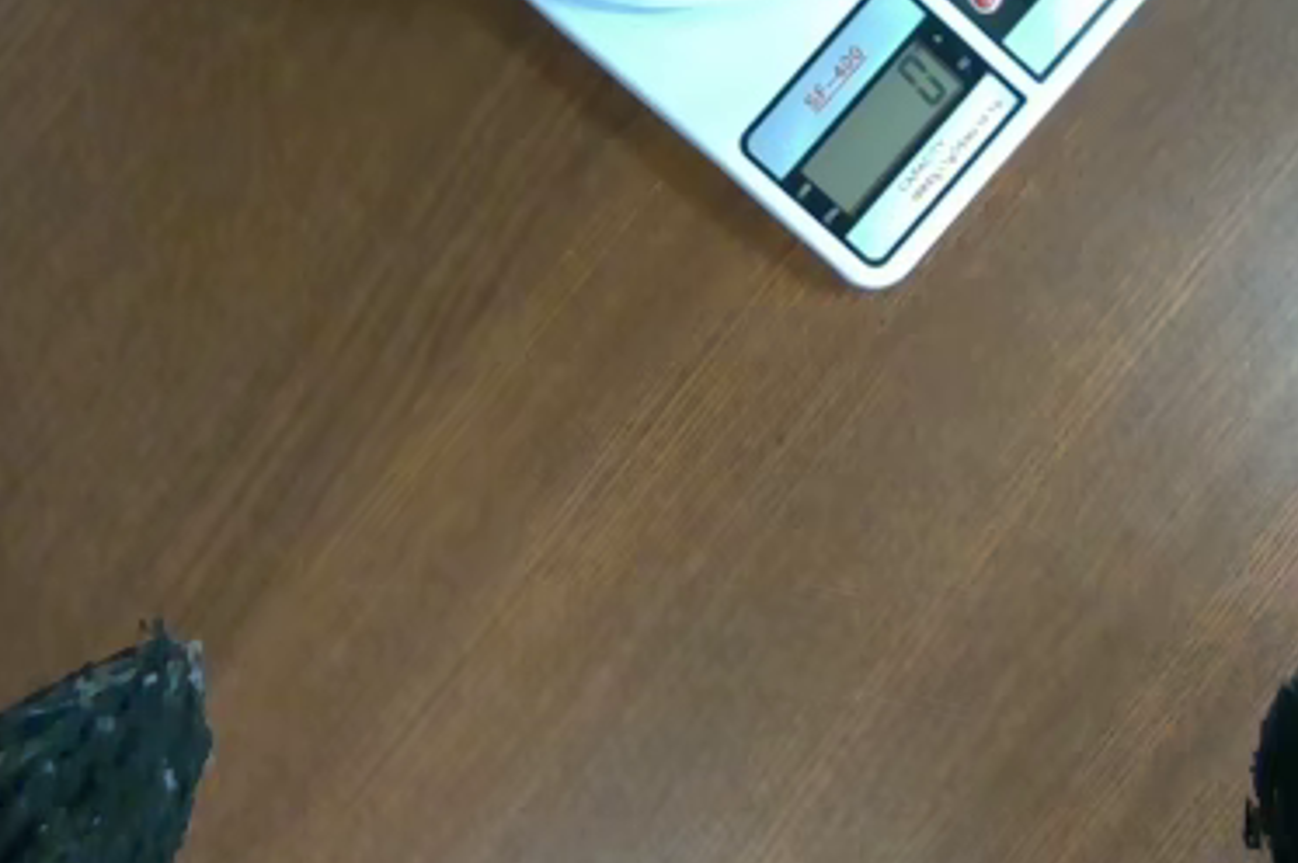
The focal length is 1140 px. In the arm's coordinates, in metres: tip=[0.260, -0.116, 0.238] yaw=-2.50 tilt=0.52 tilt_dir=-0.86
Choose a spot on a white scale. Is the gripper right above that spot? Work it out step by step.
White scale: at (861, 36)
Spot straight below the gripper: (777, 489)
Offset right in the image ≈ 0.023 m
Offset up in the image ≈ 0.131 m
Image right, in the arm's axes = (cos(yaw), sin(yaw)) = (cos(-2.50), sin(-2.50)) = (-0.801, -0.598)
Image up, in the arm's axes = (-sin(yaw), cos(yaw)) = (0.598, -0.801)
Move = offset right × image right + offset up × image up = 0.023 × (-0.801, -0.598) + 0.131 × (0.598, -0.801) = (0.060, -0.119) m
Target = tip + move = (0.260, -0.116) + (0.060, -0.119) = (0.320, -0.235) m
Distance to move = √(0.060² + (-0.119)²) = 0.133 m
Lined up (within 0.02 m)? 0.133 ≥ 0.02, so no
